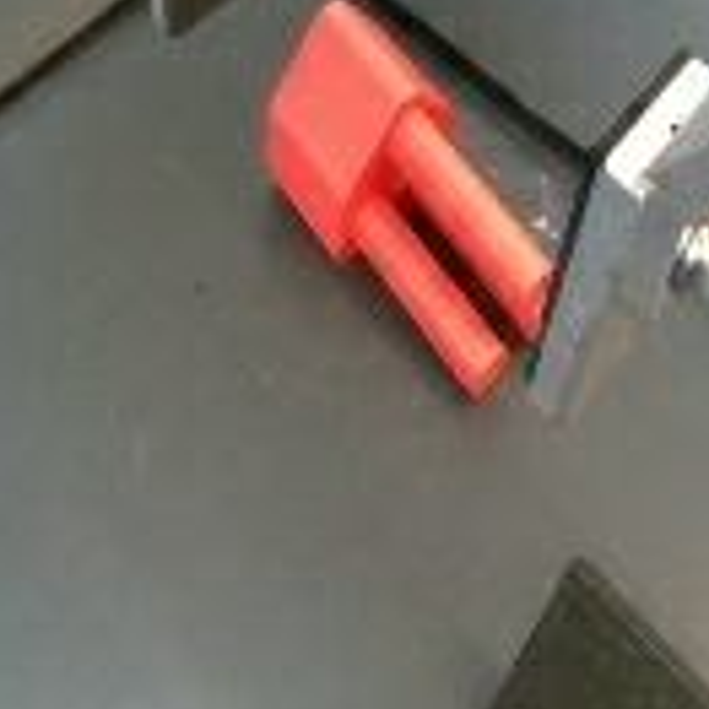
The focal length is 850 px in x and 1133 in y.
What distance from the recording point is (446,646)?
241 millimetres

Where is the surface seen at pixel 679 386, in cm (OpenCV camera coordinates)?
(10.6, 0.8, 28.3)

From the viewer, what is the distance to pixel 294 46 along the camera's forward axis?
1.151 ft

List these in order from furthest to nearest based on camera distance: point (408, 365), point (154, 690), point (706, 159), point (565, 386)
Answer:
point (408, 365)
point (154, 690)
point (565, 386)
point (706, 159)

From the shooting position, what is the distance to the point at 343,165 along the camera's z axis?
0.276 meters

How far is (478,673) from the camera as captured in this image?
0.781ft

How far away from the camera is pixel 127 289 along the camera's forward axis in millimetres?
291

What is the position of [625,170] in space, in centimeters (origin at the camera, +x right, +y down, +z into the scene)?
(3.5, -1.8, 11.3)

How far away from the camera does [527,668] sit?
220 mm

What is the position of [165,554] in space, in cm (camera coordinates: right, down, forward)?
(-5.6, 4.4, 24.9)

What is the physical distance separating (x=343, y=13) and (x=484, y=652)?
0.157 metres

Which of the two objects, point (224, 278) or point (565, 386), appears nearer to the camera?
point (565, 386)

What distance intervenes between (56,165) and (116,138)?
0.024 m

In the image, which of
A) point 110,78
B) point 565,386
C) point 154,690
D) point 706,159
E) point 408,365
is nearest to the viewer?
point 706,159

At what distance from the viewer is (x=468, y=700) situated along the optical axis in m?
0.235

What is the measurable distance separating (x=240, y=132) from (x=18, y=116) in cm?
8.9

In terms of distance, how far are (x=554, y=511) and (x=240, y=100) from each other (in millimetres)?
171

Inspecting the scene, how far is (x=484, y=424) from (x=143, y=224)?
133 millimetres

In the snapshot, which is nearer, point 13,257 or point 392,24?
point 13,257

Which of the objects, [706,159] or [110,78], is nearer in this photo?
[706,159]

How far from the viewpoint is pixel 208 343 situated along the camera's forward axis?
0.283m

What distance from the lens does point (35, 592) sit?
242 mm

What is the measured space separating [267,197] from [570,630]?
162mm
